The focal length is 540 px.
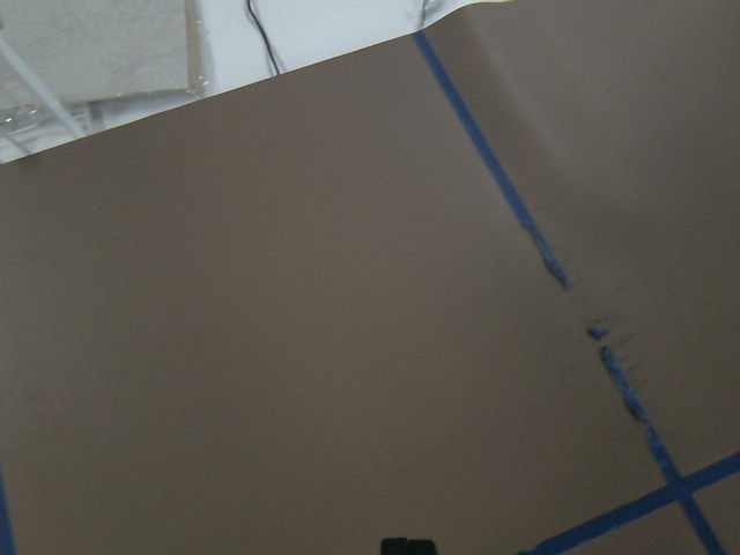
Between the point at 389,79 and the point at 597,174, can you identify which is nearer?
the point at 597,174

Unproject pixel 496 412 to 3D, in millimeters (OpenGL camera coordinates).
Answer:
(81, -85, -346)

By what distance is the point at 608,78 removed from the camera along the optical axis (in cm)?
43.0

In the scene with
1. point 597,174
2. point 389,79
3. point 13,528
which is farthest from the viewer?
point 389,79

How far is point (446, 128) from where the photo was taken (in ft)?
1.373

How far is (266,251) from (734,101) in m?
0.381

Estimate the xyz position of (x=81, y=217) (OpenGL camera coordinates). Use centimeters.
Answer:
(-21.4, 4.6, -39.8)

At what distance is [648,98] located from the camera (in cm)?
42.2

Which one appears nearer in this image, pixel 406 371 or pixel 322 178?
pixel 406 371

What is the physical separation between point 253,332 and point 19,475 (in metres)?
0.169

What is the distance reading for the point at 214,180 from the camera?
16.07 inches

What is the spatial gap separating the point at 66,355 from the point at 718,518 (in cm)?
42.6

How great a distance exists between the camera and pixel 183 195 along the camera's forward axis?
1.325 ft

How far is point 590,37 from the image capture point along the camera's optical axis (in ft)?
1.457

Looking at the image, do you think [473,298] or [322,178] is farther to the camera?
[322,178]

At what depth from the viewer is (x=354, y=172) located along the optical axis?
0.408m

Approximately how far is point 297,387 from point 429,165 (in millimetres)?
191

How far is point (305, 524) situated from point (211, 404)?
97 millimetres

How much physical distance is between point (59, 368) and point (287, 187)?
7.85 inches

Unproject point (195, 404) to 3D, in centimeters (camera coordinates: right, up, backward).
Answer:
(-11.4, -8.1, -35.1)

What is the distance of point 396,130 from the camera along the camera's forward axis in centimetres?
41.9

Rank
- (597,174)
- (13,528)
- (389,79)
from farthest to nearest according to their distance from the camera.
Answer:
1. (389,79)
2. (597,174)
3. (13,528)

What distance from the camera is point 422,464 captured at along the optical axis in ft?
1.102
